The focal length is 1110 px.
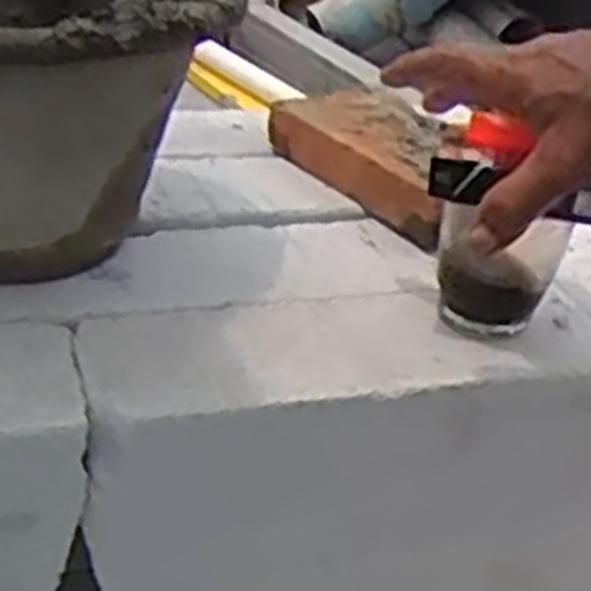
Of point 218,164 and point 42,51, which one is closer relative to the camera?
point 42,51

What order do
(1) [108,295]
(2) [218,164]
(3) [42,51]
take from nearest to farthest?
(3) [42,51] < (1) [108,295] < (2) [218,164]

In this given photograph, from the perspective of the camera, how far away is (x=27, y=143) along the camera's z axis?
568mm

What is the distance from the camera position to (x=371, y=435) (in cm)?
58.9

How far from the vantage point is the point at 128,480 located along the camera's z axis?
543 millimetres

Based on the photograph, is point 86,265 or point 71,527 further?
point 86,265

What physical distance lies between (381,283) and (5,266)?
0.223 meters

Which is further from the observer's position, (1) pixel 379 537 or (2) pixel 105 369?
(1) pixel 379 537

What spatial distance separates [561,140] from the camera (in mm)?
526

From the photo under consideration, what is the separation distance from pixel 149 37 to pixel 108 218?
13.2 centimetres

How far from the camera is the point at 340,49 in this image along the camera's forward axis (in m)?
1.446

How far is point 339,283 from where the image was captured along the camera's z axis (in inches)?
26.44

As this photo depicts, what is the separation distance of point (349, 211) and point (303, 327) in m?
0.158

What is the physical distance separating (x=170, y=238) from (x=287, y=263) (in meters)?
0.075

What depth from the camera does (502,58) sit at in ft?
1.842

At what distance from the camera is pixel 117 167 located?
605 millimetres

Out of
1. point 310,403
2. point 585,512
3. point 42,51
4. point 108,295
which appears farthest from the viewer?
point 585,512

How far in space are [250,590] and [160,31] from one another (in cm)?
30.6

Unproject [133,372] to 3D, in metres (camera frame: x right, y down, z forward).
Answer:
(-0.082, 0.039, 0.559)

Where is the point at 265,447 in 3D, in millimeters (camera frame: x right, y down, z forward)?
(-15, 77, 562)

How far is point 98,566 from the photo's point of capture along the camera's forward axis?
22.41 inches

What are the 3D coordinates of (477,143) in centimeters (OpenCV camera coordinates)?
(9.4, -7.8, 59.3)

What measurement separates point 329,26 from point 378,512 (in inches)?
38.09
